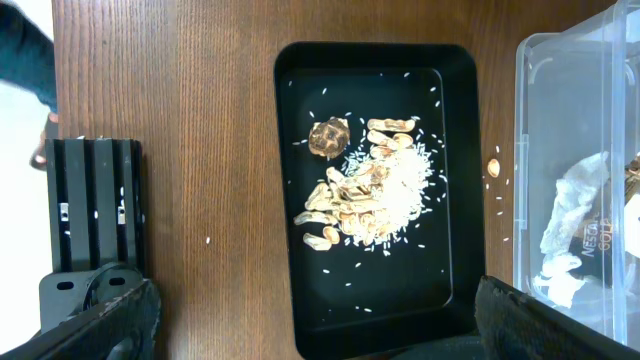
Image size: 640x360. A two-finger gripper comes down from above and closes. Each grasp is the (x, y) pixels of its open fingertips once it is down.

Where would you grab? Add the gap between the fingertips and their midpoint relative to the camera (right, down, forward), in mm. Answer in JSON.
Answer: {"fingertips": [[289, 134], [361, 139]], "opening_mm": 69, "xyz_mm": [5, -41, 301]}

